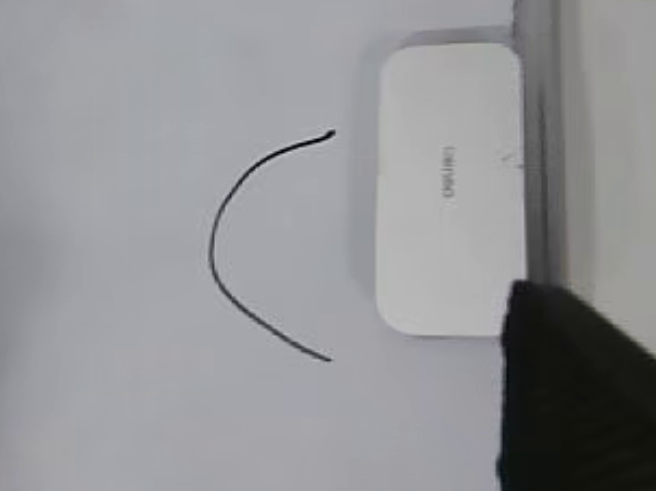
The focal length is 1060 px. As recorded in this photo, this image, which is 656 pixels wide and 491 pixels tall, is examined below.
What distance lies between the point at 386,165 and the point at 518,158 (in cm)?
5.7

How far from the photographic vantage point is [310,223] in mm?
505

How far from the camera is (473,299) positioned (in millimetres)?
470

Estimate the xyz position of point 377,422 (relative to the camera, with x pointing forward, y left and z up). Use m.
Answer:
(0.475, -0.021, -0.076)

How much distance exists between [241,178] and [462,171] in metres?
0.11

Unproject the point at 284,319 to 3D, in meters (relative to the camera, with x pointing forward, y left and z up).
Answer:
(0.496, 0.020, -0.034)

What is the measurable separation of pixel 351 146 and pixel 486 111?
0.07 m

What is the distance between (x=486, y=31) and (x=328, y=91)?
0.08 m

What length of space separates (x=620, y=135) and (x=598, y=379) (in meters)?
0.41

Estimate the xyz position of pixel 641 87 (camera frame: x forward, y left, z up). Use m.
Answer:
(0.496, -0.142, 0.072)

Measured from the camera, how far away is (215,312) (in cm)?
50.4

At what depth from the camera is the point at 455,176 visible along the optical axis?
0.48m

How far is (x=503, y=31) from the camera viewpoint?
509 mm

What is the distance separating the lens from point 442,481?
18.20 inches

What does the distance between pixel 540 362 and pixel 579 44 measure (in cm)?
42.3

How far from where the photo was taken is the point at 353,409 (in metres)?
0.48

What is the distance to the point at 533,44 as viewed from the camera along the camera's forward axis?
50.4cm

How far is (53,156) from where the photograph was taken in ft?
1.78
